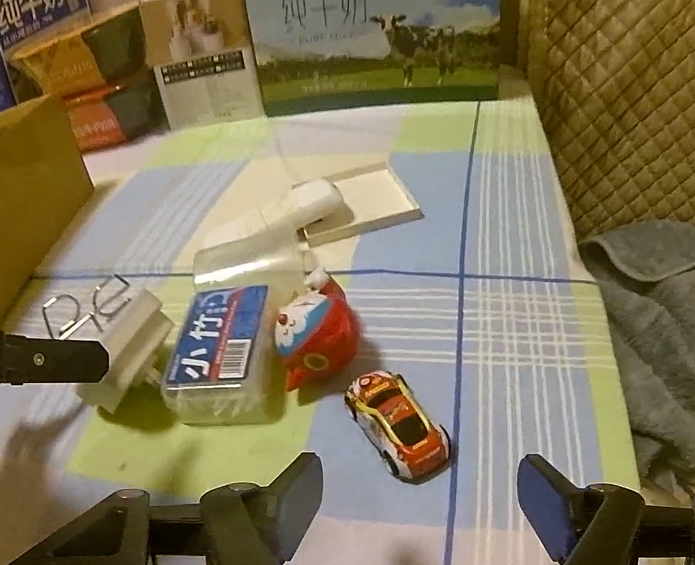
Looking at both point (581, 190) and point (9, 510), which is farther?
point (581, 190)

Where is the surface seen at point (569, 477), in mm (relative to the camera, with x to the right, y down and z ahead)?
(104, 91, 210)

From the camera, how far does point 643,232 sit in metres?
0.64

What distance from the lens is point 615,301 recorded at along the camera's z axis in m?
0.60

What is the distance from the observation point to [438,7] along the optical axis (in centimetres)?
48.1

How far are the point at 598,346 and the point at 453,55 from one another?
0.39m

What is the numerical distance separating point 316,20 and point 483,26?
178mm

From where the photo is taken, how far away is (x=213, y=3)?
500 millimetres

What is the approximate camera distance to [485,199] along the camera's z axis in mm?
396

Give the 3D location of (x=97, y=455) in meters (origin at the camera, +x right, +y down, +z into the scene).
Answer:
(-0.151, 0.096, 0.262)

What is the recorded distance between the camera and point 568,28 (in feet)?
1.78

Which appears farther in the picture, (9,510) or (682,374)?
(682,374)

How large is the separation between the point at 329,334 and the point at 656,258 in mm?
566

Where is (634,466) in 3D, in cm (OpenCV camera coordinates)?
(13.9, 8.8, 20.6)

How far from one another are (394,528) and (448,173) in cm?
31.1

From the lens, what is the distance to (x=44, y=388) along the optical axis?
0.31 metres

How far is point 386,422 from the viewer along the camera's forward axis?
22.8 cm

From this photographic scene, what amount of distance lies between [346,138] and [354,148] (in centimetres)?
2.5

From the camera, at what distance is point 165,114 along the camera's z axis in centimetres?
63.7

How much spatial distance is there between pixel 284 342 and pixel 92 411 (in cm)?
14.3

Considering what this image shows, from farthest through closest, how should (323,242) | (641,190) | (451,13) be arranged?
(641,190) → (451,13) → (323,242)

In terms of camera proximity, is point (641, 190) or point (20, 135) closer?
point (20, 135)

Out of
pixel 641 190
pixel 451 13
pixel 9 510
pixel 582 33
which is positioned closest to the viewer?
pixel 9 510
